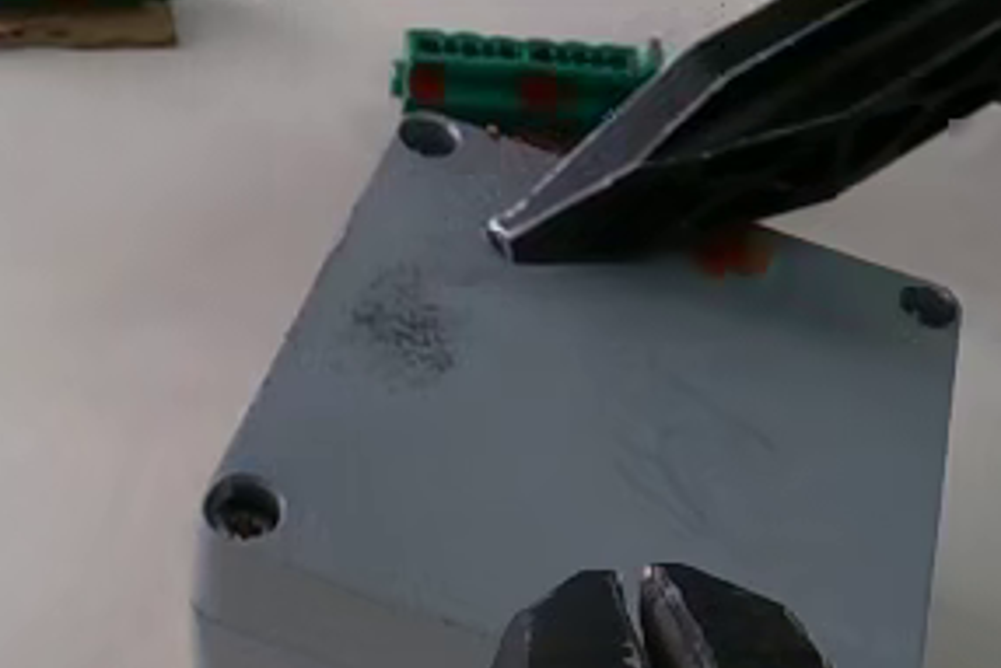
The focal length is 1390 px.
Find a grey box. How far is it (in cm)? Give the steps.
Location: (474, 431)
Edge pixels: (247, 419), (923, 635)
Size in pixels = √((923 - 247)² + (635 - 419)²) = 710 px
True size ≈ 7.4 cm
Distance from the camera = focal length · true size / size in pixels = 1390 · 7.4 / 710 = 14.5 cm
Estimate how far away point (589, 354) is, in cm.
15.9
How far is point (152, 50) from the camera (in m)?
0.26
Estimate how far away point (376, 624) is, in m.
0.14
